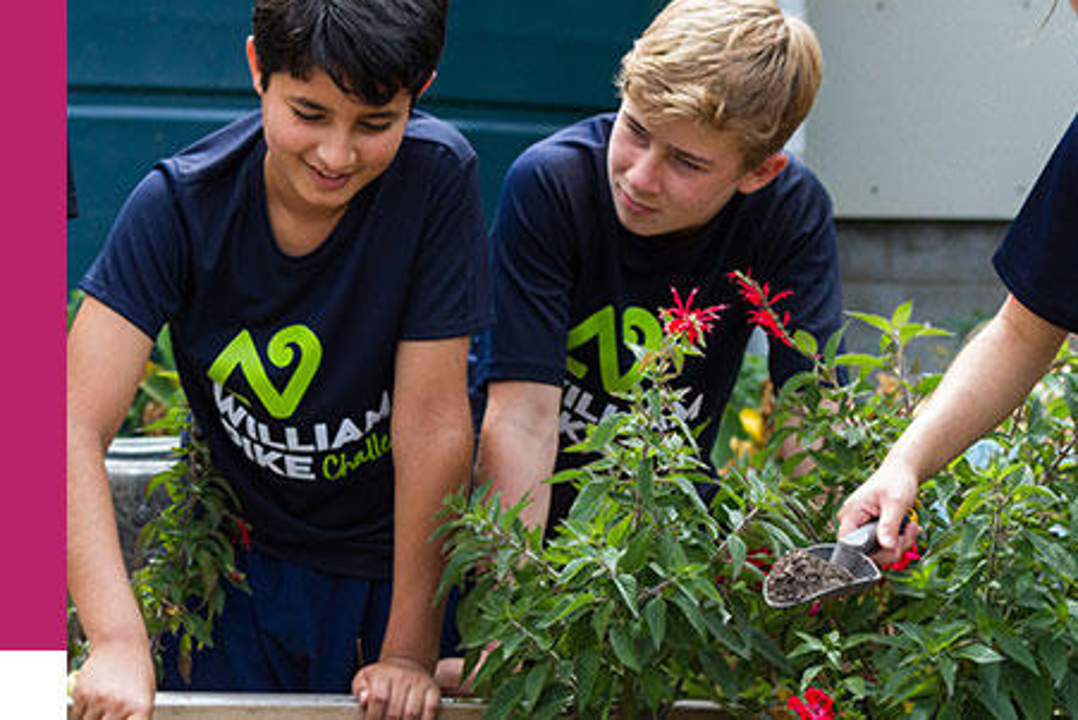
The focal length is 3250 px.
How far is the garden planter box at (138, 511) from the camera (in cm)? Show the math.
Opposite edges: (163, 435), (131, 571)
Real size ≈ 15.5 cm
Size in the image = √((163 - 131)² + (571 - 435)²) = 140 px
Distance = focal length · real size / size in the image = 3250 · 15.5 / 140 = 359.8 cm
